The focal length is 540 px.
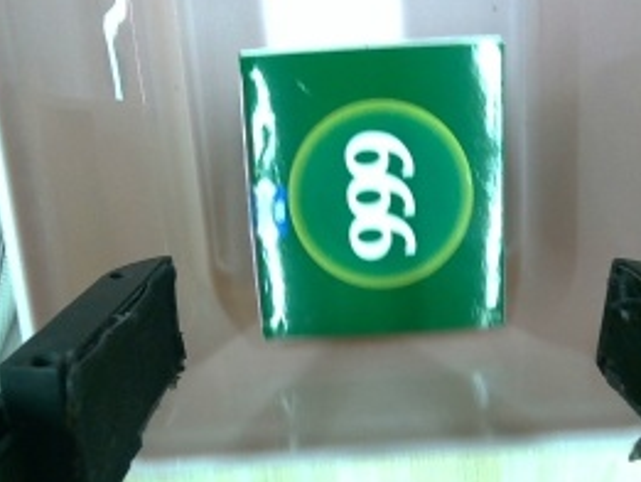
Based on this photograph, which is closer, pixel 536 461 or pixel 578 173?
pixel 578 173

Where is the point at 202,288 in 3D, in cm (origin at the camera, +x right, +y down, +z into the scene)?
(-5.3, 2.2, 24.4)

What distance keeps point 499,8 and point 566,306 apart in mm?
133

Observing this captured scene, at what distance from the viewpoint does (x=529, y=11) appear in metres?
0.218

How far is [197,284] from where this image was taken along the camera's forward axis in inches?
9.58

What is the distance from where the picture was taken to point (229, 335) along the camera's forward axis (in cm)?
24.7

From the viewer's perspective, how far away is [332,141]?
0.130 m

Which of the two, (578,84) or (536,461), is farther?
(536,461)

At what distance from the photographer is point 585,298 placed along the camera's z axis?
238 millimetres

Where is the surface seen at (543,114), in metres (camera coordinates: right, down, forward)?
(0.096, -0.054, 0.226)

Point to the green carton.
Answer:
(374, 190)

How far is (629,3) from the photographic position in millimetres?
216

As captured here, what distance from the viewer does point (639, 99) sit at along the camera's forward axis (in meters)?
0.223

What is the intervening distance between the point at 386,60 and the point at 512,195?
12.9 cm

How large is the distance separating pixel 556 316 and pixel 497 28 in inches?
5.07

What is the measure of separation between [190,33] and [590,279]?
20.5cm

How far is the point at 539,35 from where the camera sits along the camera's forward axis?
220 mm
